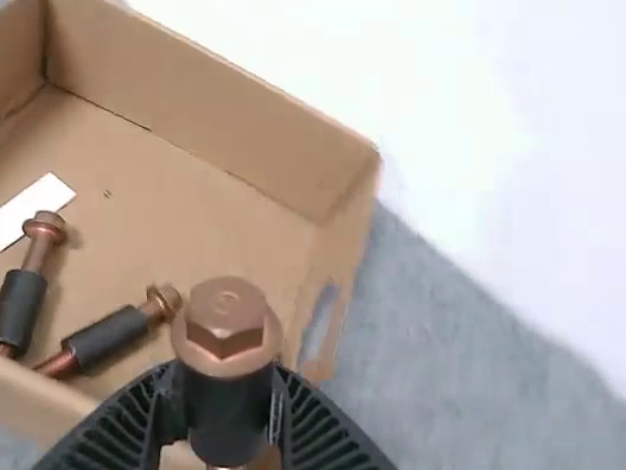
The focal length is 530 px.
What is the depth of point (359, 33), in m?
0.308
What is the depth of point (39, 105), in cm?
30.0
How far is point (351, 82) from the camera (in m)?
0.329
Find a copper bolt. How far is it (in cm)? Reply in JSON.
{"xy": [45, 228], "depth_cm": 24.7}
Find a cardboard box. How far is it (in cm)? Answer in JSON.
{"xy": [205, 175], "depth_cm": 32.0}
